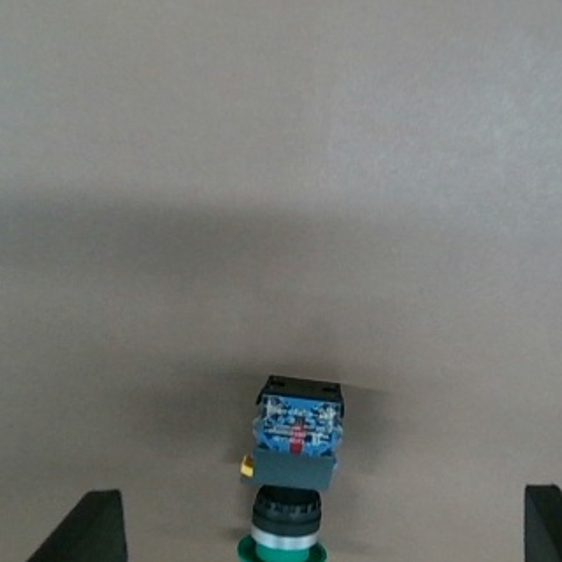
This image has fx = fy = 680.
depth of the button at pixel column 295, row 482
Answer in inches. Just the number.
10.7

The button at pixel column 295, row 482, left of the hand or right of it?
left

